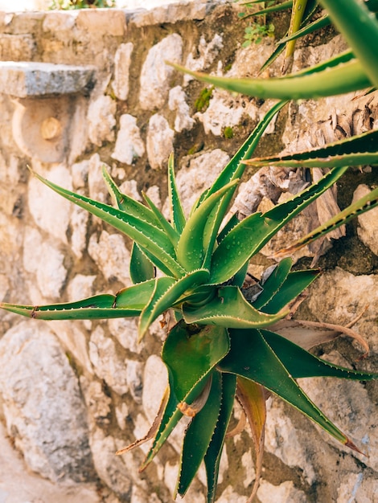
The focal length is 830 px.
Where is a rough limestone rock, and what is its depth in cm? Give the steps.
Pixel: (51, 202)
Opposite edges: (48, 169), (54, 237)
Span in the image = sqrt((54 - 48)^2 + (237 - 169)^2) = 68 px
Actual span: about 26.2 cm
Depth = focal length * actual span / span in the image = 830 * 26.2 / 68 = 319.8 cm
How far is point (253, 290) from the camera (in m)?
1.917
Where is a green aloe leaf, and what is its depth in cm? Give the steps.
Pixel: (295, 82)
Opposite edges: (176, 69), (369, 80)
Span in the image = sqrt((369 - 176)^2 + (80 - 69)^2) = 193 px
Actual span: about 30.6 cm
Depth = focal length * actual span / span in the image = 830 * 30.6 / 193 = 131.6 cm
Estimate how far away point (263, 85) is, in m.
1.335
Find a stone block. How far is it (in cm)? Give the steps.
Pixel: (98, 23)
Opposite edges: (76, 19), (125, 24)
Span in the image = sqrt((125 - 76)^2 + (24 - 19)^2) = 49 px
Actual span: about 16.9 cm
Depth = focal length * actual span / span in the image = 830 * 16.9 / 49 = 286.3 cm
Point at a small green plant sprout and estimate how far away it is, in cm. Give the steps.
Pixel: (257, 33)
Opposite edges: (242, 43), (273, 26)
Span in the image = sqrt((273 - 242)^2 + (43 - 26)^2) = 35 px
Actual span: about 9.9 cm
Depth = focal length * actual span / span in the image = 830 * 9.9 / 35 = 234.8 cm
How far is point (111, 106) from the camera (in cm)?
285.6
